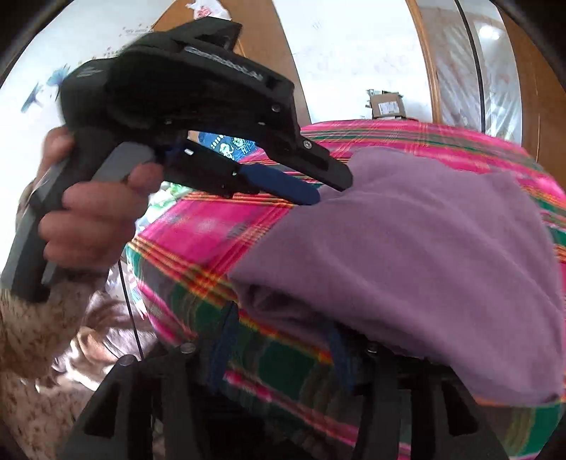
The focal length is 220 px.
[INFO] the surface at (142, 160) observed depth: 8.1 cm
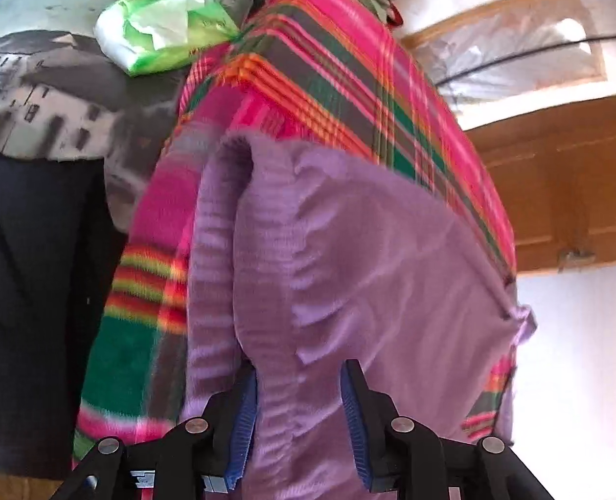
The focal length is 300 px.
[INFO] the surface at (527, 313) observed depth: 48.3 cm
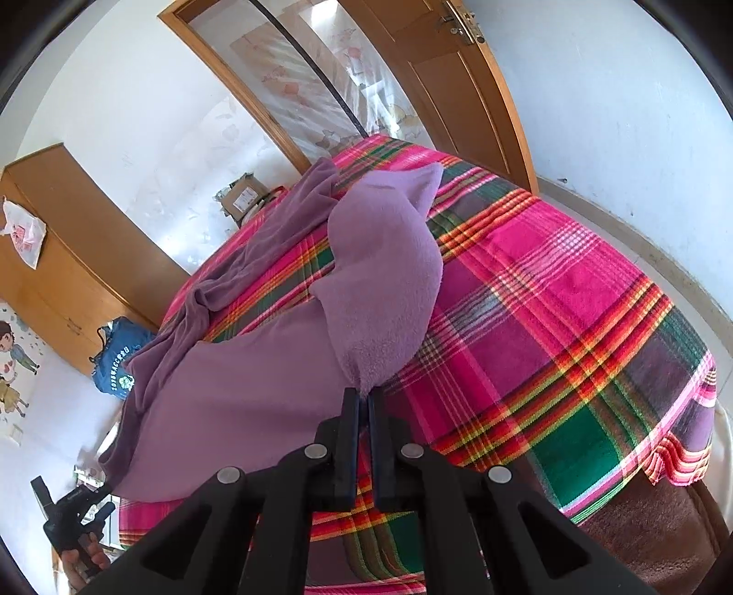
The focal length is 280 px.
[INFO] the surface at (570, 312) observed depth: 13.0 cm
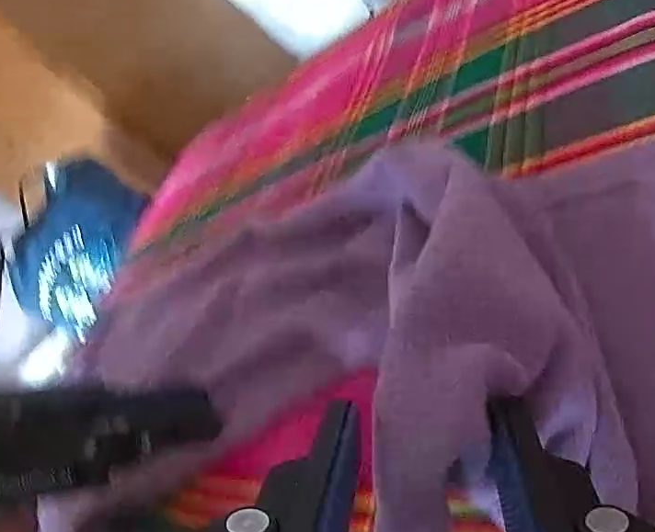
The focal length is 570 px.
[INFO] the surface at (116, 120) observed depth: 119.5 cm
